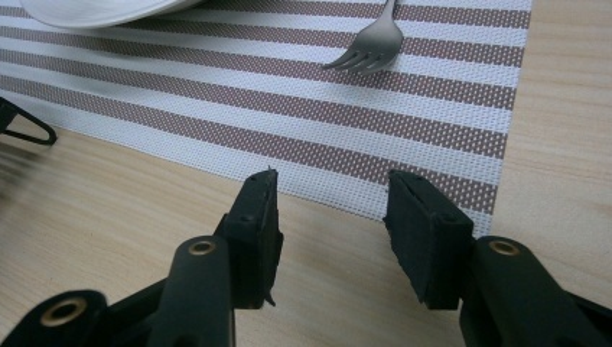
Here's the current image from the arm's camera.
> Which one is more in the foreground, the fork at (371, 45) or the spot at pixel (407, 155)?
spot at pixel (407, 155)
> The spot at pixel (438, 44) and the spot at pixel (596, 203): which of them is farther from the lens?
spot at pixel (438, 44)
> Tell me the distance from the camera to the spot at pixel (573, 143). [inches] Roughly is fine. Leave out the unit.
4
